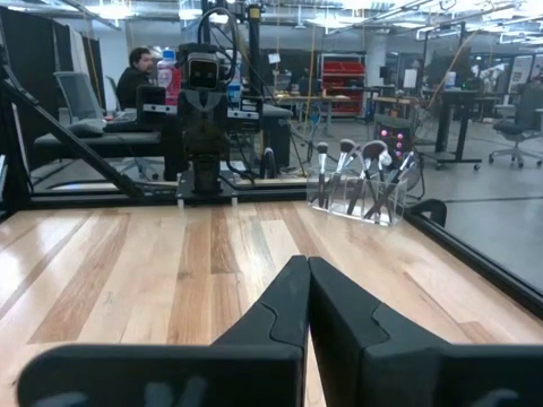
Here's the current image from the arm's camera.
Going by depth from the camera, is pixel (279, 312) the nearer one relative to the cup @ (363, 195)? Yes.
Depth-wise, which is further back, pixel (358, 308) or the brush heads @ (371, 153)? Answer in a sentence. It's the brush heads @ (371, 153).
Find which of pixel (201, 119) and pixel (249, 329) lies farther from the camera. Answer in a sentence. I'd go with pixel (201, 119).
Is the separation between pixel (17, 285) and the camera under 300 millimeters? No.
